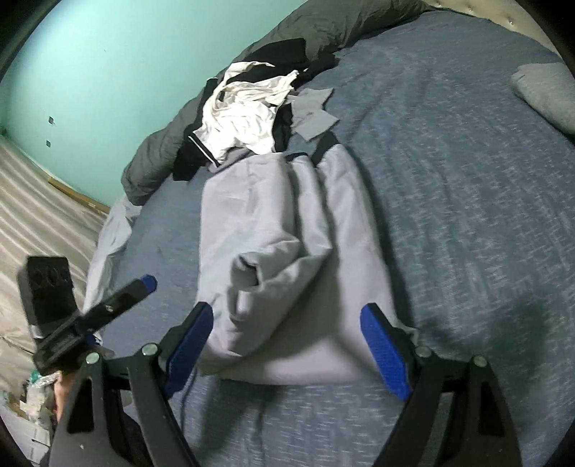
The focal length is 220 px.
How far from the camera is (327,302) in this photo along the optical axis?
0.19 metres

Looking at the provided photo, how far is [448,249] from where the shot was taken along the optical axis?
0.538 feet

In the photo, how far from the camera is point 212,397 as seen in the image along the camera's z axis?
0.849 feet

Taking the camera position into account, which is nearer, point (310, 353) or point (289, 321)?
point (310, 353)

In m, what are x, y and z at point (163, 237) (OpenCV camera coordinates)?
(-0.426, -0.019, 0.676)

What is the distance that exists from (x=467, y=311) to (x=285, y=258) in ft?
0.56

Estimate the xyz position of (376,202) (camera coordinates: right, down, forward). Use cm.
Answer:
(10.7, -4.8, 24.4)

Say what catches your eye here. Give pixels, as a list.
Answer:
- striped floor (36, 201)

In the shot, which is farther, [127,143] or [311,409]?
[127,143]

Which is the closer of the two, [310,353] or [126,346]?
[310,353]

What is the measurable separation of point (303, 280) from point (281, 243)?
41 mm

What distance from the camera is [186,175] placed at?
74.4cm

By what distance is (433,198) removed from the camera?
0.20m

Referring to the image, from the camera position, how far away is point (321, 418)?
0.16 m

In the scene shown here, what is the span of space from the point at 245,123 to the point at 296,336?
549mm

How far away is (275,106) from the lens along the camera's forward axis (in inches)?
21.43

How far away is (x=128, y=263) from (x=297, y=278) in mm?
1056

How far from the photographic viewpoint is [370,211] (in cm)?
22.1
